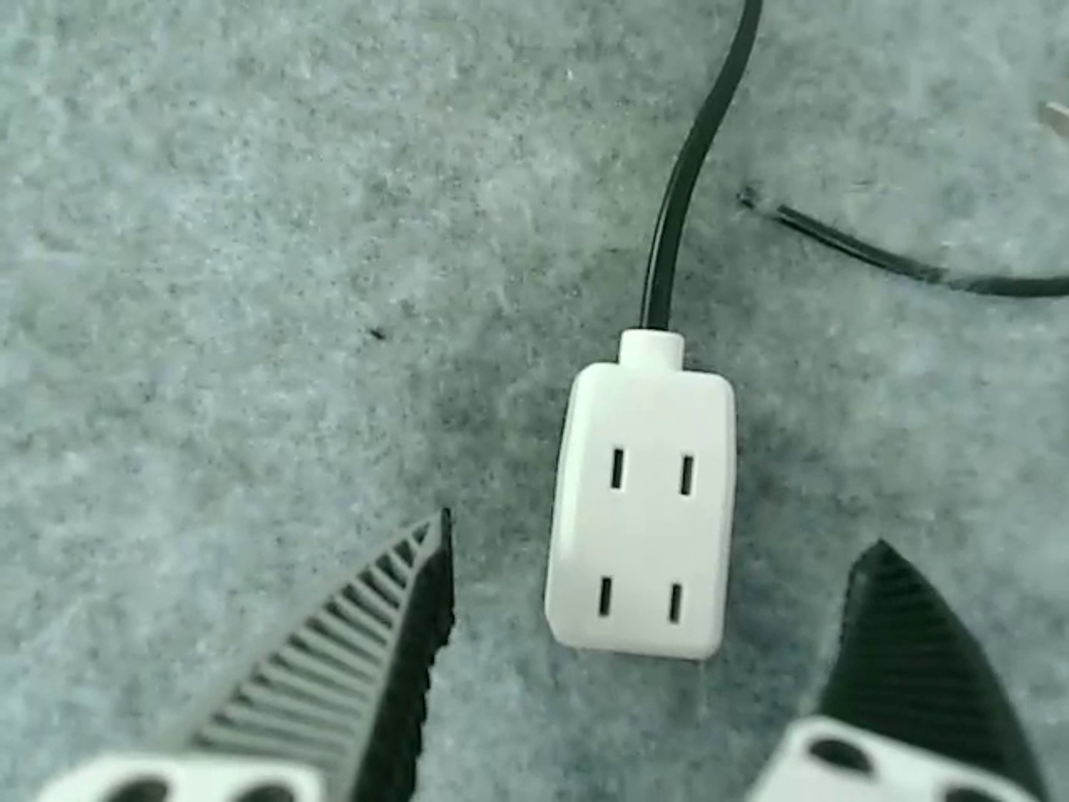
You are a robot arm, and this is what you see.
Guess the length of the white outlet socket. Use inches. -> 2.1 inches end to end.
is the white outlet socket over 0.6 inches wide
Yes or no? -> Yes.
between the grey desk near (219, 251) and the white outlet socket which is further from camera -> I think the grey desk.
